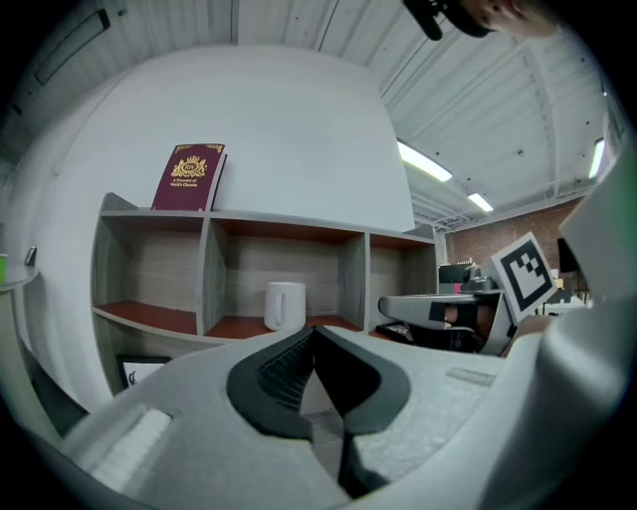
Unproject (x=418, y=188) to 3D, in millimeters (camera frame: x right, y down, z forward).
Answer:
(1901, -1225, 2385)

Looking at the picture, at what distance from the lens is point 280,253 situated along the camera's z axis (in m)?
0.381

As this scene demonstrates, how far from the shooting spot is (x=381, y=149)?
54.2cm

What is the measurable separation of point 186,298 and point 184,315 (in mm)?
47

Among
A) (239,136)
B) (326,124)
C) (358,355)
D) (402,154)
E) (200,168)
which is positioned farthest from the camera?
(402,154)

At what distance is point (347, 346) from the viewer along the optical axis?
74 millimetres

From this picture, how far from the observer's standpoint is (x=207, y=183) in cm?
28.7

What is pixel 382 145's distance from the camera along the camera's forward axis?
0.549 metres

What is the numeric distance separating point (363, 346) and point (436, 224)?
4721 mm

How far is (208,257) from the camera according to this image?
230 millimetres

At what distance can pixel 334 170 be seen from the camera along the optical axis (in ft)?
1.492

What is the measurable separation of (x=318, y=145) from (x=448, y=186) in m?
3.105

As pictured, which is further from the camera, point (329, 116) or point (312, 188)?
point (329, 116)

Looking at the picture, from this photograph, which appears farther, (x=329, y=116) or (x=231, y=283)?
(x=329, y=116)

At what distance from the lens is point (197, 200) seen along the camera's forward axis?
0.277 metres

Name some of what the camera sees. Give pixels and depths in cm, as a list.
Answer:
- red book (189,178): 27.3 cm
- cup (285,305): 26.6 cm

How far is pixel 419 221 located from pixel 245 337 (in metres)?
4.295

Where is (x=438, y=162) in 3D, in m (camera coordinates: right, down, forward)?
(1.443, -1.086, 1.340)
